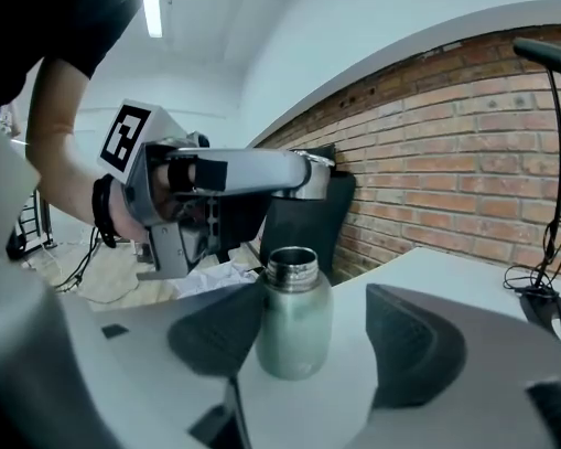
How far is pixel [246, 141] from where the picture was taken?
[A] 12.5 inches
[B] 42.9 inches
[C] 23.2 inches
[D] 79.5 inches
D
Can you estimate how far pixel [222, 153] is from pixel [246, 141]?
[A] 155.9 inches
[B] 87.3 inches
B
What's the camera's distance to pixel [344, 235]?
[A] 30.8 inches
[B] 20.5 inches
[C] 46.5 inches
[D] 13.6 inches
A
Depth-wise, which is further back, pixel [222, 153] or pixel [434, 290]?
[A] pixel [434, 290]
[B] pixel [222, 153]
A
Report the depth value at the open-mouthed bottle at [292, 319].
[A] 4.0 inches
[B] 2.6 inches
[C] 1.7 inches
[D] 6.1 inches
A
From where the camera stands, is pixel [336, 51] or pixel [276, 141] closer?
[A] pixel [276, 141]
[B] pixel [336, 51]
B
